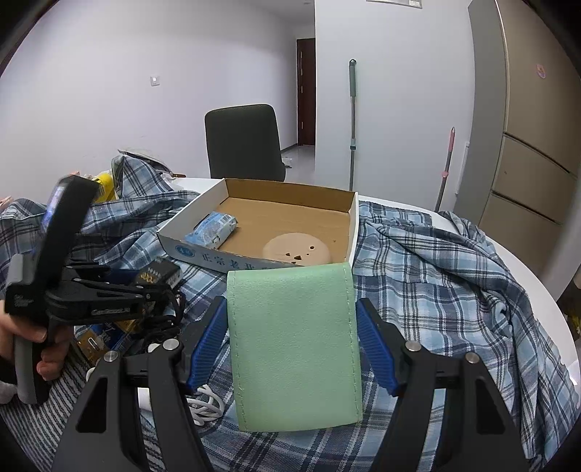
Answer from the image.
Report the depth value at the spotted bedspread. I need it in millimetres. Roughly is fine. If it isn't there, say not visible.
not visible

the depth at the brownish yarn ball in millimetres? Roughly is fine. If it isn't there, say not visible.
not visible

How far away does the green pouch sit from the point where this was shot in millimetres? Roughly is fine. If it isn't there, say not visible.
108

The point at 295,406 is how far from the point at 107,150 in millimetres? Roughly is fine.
1810

